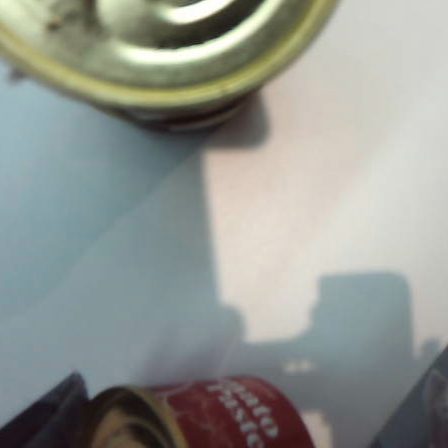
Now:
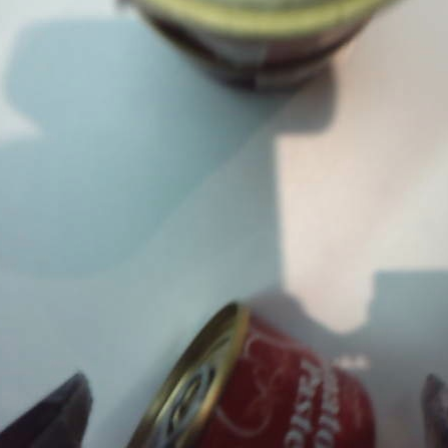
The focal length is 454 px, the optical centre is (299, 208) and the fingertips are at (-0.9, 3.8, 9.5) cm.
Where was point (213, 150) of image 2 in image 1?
[133, 188]
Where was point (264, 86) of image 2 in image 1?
[178, 131]
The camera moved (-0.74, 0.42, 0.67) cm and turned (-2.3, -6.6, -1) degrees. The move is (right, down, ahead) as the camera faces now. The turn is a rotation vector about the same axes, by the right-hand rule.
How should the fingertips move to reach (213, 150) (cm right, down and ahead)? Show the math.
Same point in image 1: (133, 188)
Lens distortion: small
Without the rotation = (133, 188) rotated by (2.3, 6.6, 1) degrees = (190, 168)
Parallax in x = 190 − 213 = -23 px
Pixels from centre = 190 − 299 = -109 px
Depth = (focal length × move right − pixels from centre × move ahead) ÷ parallax = (454 × (-0.74) − (-109) × 0.67) ÷ (-23) = (-335.96 − (-73.03)) ÷ (-23) = -262.93 ÷ (-23) = 11.4 cm
Right of the camera = (x − centre x) × depth ÷ focal length = (213 − 299) × 11.4 ÷ 454 = -2.2 cm
Down from the camera = (y − centre y) × depth ÷ focal length = (150 − 208) × 11.4 ÷ 454 = -1.5 cm
Offset = (right, down, depth) − fingertips = (-2.2, -1.5, 11.4) − (-0.9, 3.8, 9.5) = (-1.3, -5.3, 1.9) cm
Between the fingers? no
